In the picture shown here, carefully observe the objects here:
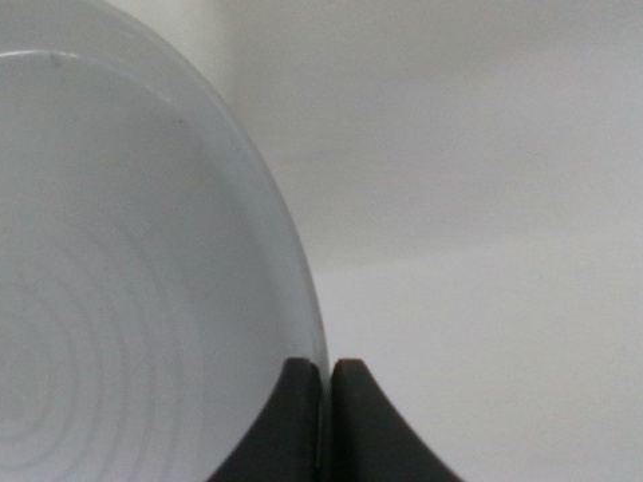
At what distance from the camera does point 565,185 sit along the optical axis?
0.27m

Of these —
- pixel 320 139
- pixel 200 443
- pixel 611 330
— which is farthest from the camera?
pixel 320 139

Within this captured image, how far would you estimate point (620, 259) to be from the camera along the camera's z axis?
0.853 feet

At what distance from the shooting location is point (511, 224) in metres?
0.27

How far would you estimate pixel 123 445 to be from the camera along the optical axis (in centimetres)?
14.8

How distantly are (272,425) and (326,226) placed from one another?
0.657ft

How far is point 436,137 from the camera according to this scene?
0.28m

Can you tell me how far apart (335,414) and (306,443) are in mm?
16

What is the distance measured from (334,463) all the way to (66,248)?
90mm

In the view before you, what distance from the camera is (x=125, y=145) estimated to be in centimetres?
15.0

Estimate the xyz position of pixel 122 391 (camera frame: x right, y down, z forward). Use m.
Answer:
(-0.050, 0.038, 0.148)

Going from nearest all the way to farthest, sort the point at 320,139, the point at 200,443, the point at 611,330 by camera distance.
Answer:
the point at 200,443 → the point at 611,330 → the point at 320,139

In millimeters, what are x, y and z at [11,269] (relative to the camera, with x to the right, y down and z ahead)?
(-81, 8, 154)

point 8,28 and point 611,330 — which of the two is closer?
point 8,28

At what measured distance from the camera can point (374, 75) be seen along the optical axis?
0.29 meters

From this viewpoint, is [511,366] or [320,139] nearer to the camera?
[511,366]

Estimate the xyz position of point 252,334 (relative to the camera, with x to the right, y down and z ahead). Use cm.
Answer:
(-1.7, 2.3, 14.6)

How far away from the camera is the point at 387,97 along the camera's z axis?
29.1 centimetres

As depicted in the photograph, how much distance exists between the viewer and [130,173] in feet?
0.49

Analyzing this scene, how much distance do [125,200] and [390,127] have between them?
0.17 metres

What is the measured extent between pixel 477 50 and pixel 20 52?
20.4cm

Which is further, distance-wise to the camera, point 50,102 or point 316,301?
point 316,301

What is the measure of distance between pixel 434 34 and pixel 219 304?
20.1 cm
